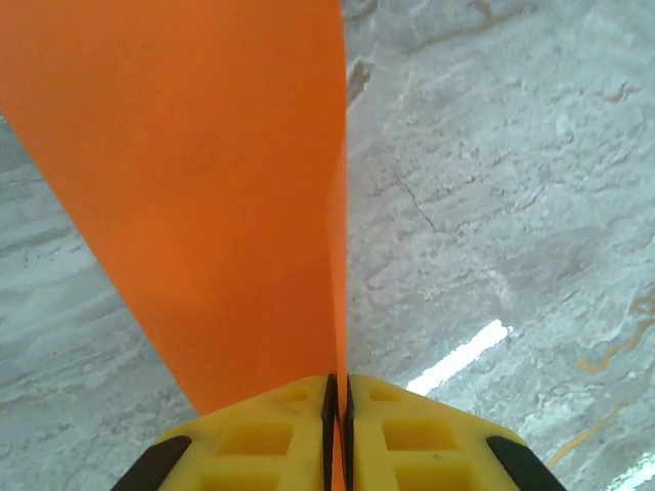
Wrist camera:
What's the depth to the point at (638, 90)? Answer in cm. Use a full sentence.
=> The distance between the lens and the point at (638, 90) is 13.2 centimetres.
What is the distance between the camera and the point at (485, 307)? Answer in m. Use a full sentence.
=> The range from the camera to the point at (485, 307) is 0.124 metres.
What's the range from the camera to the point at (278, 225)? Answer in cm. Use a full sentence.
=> From the lens, the point at (278, 225) is about 11.6 centimetres away.
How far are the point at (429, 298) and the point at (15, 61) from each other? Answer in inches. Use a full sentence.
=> Measured in 3D, the distance from the point at (429, 298) to the point at (15, 61) is 5.2 inches.
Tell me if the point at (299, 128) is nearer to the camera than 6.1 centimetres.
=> No.
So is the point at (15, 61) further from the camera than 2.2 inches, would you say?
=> Yes.
